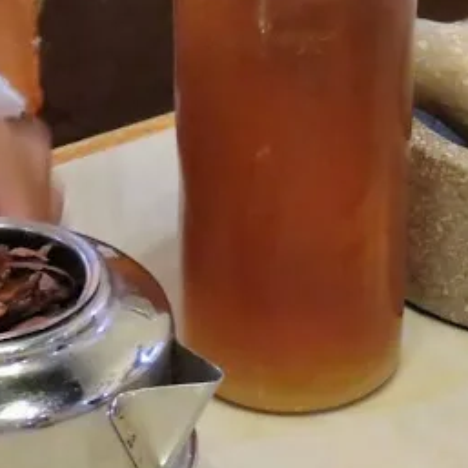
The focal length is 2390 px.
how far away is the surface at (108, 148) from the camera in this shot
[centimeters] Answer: 115 centimeters
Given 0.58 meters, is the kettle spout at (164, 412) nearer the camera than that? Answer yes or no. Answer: no
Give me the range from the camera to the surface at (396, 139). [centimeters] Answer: 91 centimeters
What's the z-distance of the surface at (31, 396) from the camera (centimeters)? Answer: 77 centimeters
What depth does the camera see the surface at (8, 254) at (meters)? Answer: 0.83 meters
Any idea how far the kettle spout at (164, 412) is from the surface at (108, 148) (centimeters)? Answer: 38 centimeters
